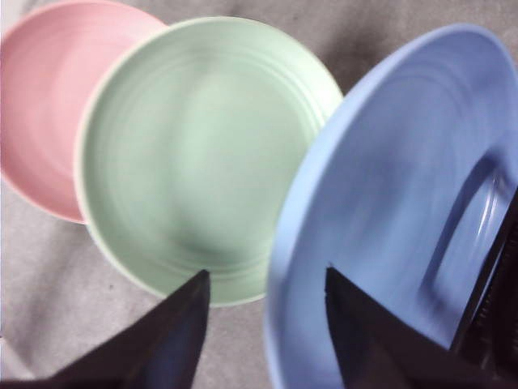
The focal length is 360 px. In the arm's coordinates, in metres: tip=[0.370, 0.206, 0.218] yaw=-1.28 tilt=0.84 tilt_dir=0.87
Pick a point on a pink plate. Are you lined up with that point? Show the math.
Pink plate: pixel (60, 50)
Spot straight below the gripper: (291, 283)
Error right in the picture ≈ -0.238 m
Error up in the picture ≈ 0.209 m
Picture right, in the arm's axes = (cos(yaw), sin(yaw)) = (cos(-1.28), sin(-1.28)) = (0.287, -0.958)
Picture up, in the arm's axes = (-sin(yaw), cos(yaw)) = (0.958, 0.287)
Move = error right × picture right + error up × picture up = -0.238 × (0.287, -0.958) + 0.209 × (0.958, 0.287) = (0.132, 0.288) m
Target = tip + move = (0.370, 0.206) + (0.132, 0.288) = (0.502, 0.494) m
Length of the move = √(0.132² + 0.288²) = 0.317 m
Lined up (within 0.02 m)? 0.317 ≥ 0.02, so no
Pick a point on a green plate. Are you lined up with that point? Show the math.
Green plate: pixel (200, 127)
Spot straight below the gripper: (291, 283)
Error right in the picture ≈ -0.105 m
Error up in the picture ≈ 0.119 m
Picture right, in the arm's axes = (cos(yaw), sin(yaw)) = (cos(-1.28), sin(-1.28)) = (0.287, -0.958)
Picture up, in the arm's axes = (-sin(yaw), cos(yaw)) = (0.958, 0.287)
Move = error right × picture right + error up × picture up = -0.105 × (0.287, -0.958) + 0.119 × (0.958, 0.287) = (0.084, 0.135) m
Target = tip + move = (0.370, 0.206) + (0.084, 0.135) = (0.454, 0.341) m
Length of the move = √(0.084² + 0.135²) = 0.159 m
Lined up (within 0.02 m)? 0.159 ≥ 0.02, so no
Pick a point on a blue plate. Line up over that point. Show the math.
Blue plate: pixel (403, 186)
Spot straight below the gripper: (291, 283)
Error right in the picture ≈ 0.032 m
Error up in the picture ≈ 0.054 m
Picture right, in the arm's axes = (cos(yaw), sin(yaw)) = (cos(-1.28), sin(-1.28)) = (0.287, -0.958)
Picture up, in the arm's axes = (-sin(yaw), cos(yaw)) = (0.958, 0.287)
Move = error right × picture right + error up × picture up = 0.032 × (0.287, -0.958) + 0.054 × (0.958, 0.287) = (0.061, -0.015) m
Target = tip + move = (0.370, 0.206) + (0.061, -0.015) = (0.431, 0.191) m
Length of the move = √(0.061² + (-0.015)²) = 0.063 m
Lined up to begin with (within 0.02 m)? 0.063 ≥ 0.02, so no
